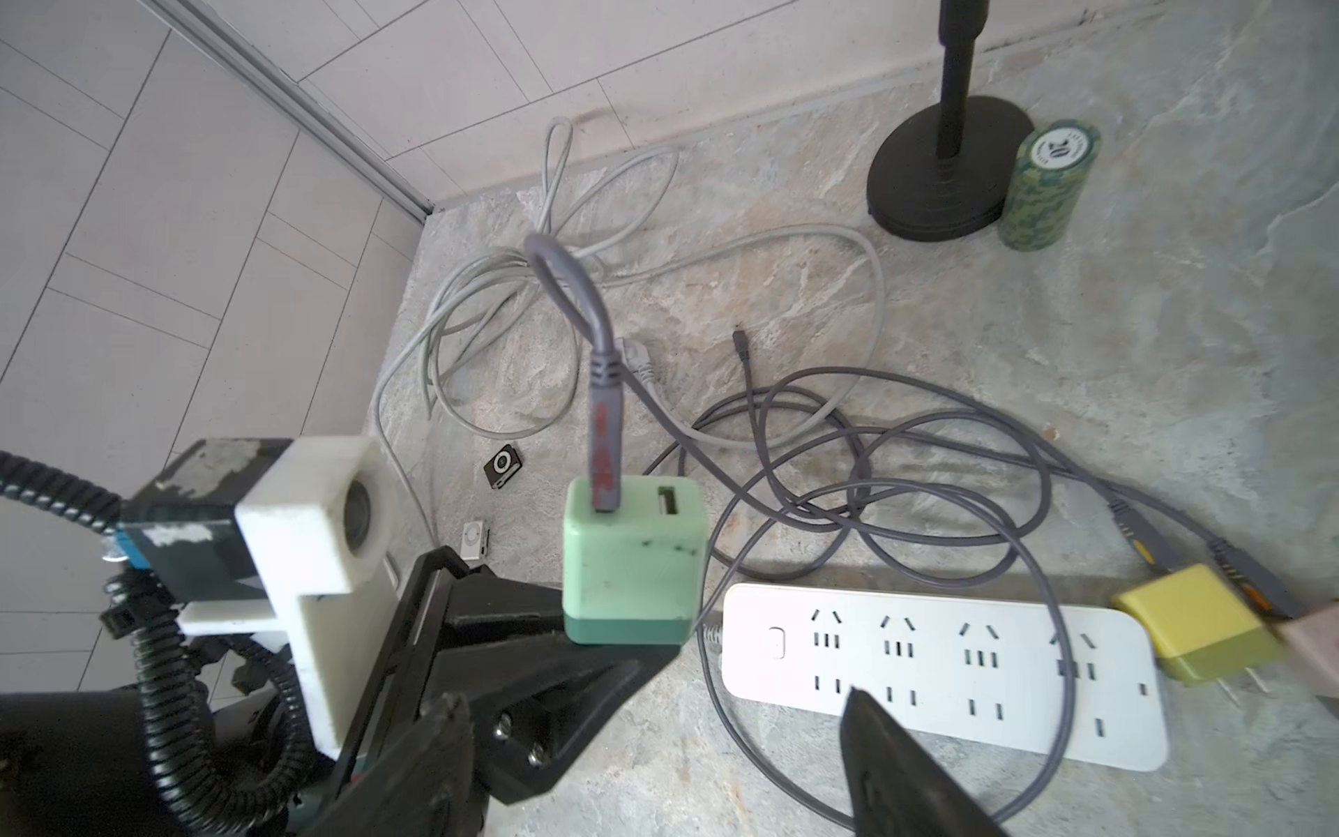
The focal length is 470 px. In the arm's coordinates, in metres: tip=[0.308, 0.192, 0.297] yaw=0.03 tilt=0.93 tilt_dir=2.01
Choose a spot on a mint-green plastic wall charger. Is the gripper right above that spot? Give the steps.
Mint-green plastic wall charger: at (632, 563)
Where the gripper would land: (833, 660)
Error right in the picture ≈ -0.020 m
Error up in the picture ≈ 0.032 m
Picture right, in the arm's axes = (cos(yaw), sin(yaw)) = (cos(0.03), sin(0.03)) = (1.000, 0.030)
Picture up, in the arm's axes = (-sin(yaw), cos(yaw)) = (-0.030, 1.000)
Move = error right × picture right + error up × picture up = -0.020 × (1.000, 0.030) + 0.032 × (-0.030, 1.000) = (-0.021, 0.031) m
Target = tip + move = (0.308, 0.192) + (-0.021, 0.031) = (0.287, 0.223) m
Distance to move = √((-0.021)² + 0.031²) = 0.037 m
Lined up (within 0.02 m)? 0.037 ≥ 0.02, so no
